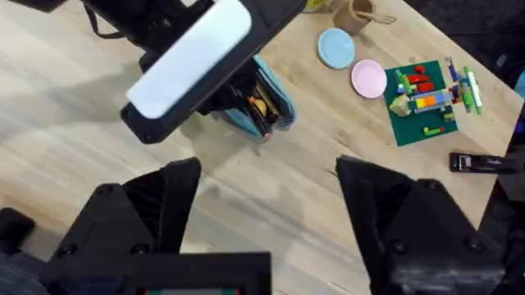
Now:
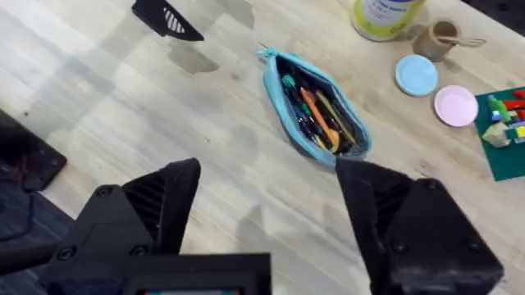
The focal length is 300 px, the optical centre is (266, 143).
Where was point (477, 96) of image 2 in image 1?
[386, 70]
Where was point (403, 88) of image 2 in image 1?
[324, 61]
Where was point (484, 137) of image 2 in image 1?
[390, 107]
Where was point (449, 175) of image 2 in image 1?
[362, 142]
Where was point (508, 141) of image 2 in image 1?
[409, 111]
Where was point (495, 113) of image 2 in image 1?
[400, 86]
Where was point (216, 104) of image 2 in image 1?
[132, 72]
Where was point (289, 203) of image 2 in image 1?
[217, 176]
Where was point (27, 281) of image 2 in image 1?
out of view
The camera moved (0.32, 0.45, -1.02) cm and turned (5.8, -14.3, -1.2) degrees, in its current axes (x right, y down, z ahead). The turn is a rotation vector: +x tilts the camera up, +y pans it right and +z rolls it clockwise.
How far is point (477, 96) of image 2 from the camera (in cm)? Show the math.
Match in image 1: (386, 70)
Lens distortion: small
With the camera's turn undone = (386, 70) rotated by (-5.8, 14.3, 1.2) degrees = (482, 97)
Parallax in x = 482 - 477 = 5 px, too small to triangulate
Depth ≈ 56.4 cm
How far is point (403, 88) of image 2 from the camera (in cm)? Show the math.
Match in image 1: (324, 61)
Lens distortion: small
With the camera's turn undone = (324, 61) rotated by (-5.8, 14.3, 1.2) degrees = (407, 90)
Parallax in x = 407 - 403 = 4 px, too small to triangulate
Depth ≈ 55.3 cm
